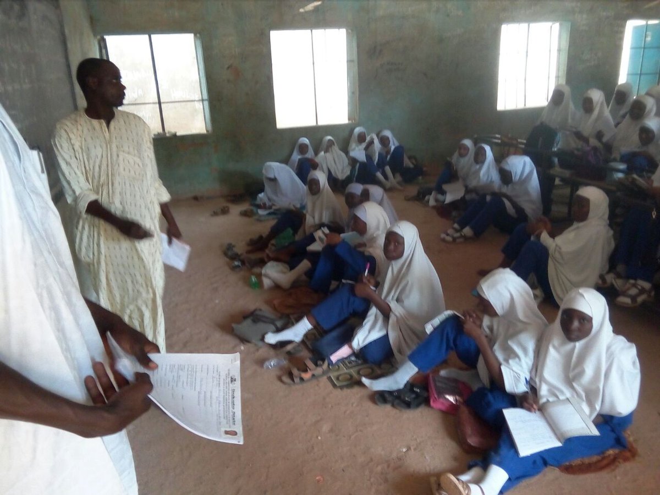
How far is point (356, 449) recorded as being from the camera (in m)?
2.40

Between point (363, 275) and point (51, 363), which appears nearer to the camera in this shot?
point (51, 363)

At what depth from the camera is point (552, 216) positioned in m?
5.54

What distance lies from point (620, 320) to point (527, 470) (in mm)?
1803

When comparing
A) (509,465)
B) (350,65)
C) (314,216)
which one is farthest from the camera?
(350,65)

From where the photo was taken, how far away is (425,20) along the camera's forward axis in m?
7.43

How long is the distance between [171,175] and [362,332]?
16.5ft

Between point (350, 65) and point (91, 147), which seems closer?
point (91, 147)

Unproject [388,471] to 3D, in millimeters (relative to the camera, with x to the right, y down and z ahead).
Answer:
(260, 1006, 2260)

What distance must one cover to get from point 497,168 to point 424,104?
2276 mm

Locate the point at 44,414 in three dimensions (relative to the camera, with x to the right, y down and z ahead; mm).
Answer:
(-425, 250, 750)

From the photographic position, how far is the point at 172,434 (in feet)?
8.29

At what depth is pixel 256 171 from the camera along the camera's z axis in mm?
7449

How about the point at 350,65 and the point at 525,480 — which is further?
the point at 350,65

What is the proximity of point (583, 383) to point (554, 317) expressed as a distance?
1.41 m

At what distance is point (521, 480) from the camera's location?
2148 mm

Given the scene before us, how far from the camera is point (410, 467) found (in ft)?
7.47

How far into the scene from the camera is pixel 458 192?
5.85 m

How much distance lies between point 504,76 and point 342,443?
7450 mm

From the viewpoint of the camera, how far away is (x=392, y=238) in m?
2.99

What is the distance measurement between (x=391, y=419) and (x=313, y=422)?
1.32 feet

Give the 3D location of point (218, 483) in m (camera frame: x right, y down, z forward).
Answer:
(-0.49, 1.04, 2.23)

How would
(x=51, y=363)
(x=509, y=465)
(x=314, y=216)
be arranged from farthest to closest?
1. (x=314, y=216)
2. (x=509, y=465)
3. (x=51, y=363)
